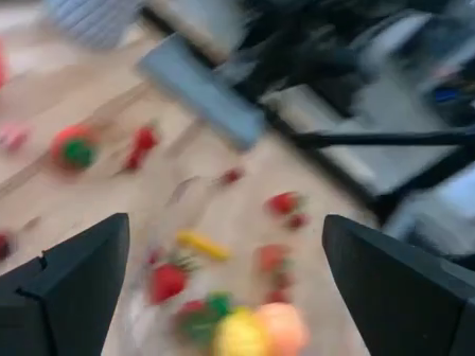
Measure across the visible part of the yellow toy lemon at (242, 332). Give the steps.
True size ≈ 4.7 cm
Edge pixels: (216, 332), (265, 332)
Apparent size = 265 - 216 = 49 px
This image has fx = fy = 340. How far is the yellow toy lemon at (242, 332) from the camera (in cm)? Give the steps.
Depth = focal length × true size / apparent size = 340 × 4.7 / 49 = 32.6 cm
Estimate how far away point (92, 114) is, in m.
0.441
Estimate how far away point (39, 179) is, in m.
0.342
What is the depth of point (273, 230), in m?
0.497
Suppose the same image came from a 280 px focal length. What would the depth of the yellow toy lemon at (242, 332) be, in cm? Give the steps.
Depth = focal length × true size / apparent size = 280 × 4.7 / 49 = 26.9 cm
